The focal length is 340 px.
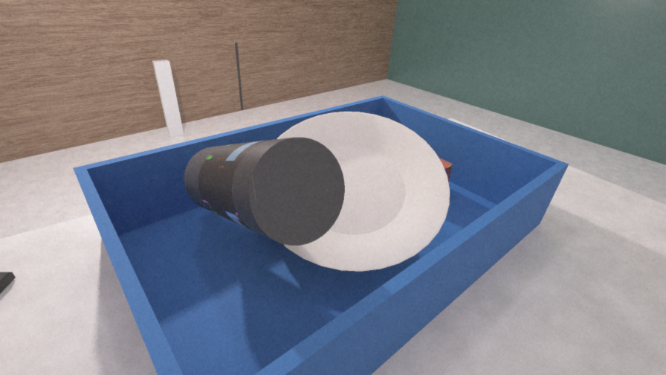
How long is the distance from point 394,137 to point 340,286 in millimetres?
242

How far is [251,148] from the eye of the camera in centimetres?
29.1

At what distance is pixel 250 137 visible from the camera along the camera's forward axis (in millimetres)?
588

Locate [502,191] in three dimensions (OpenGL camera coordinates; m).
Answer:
(0.311, -0.007, -0.622)

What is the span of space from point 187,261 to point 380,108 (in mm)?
524

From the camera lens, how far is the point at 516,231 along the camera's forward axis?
507 mm

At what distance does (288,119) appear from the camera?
2.069 feet

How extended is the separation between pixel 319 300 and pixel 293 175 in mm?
223

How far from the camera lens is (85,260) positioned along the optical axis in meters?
0.471

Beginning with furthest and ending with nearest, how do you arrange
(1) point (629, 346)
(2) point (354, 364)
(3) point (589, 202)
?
(3) point (589, 202)
(1) point (629, 346)
(2) point (354, 364)

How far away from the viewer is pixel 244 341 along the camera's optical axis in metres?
0.379

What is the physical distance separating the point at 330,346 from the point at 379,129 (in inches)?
14.17

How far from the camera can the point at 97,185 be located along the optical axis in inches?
18.25

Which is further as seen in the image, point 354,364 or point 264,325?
point 264,325

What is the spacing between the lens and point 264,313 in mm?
411

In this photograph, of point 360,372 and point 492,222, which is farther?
point 492,222

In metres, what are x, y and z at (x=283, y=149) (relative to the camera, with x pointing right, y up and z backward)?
(-0.038, 0.030, -0.264)
